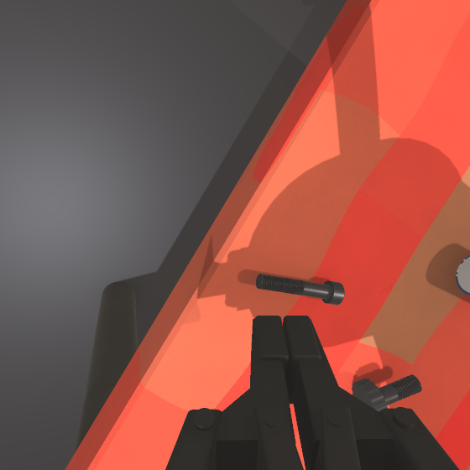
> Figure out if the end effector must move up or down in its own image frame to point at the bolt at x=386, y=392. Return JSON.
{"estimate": "down"}
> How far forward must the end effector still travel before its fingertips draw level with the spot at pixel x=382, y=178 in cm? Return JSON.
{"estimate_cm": 5.3}
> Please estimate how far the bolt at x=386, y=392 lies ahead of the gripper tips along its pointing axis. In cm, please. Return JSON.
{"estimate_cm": 2.1}
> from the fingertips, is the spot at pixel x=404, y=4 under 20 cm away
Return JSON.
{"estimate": true}
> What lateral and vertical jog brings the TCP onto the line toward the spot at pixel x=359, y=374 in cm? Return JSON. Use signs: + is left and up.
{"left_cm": -4.4, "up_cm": -5.2}
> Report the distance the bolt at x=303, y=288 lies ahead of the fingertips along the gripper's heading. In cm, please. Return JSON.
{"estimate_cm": 2.7}
